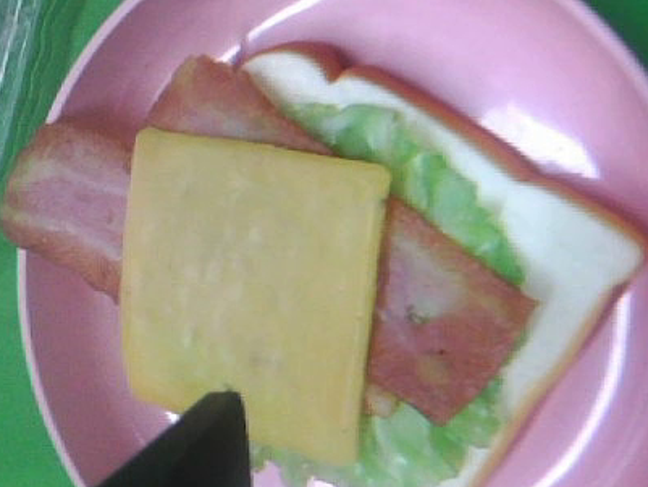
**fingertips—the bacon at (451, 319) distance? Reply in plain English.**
I estimate 0.10m.

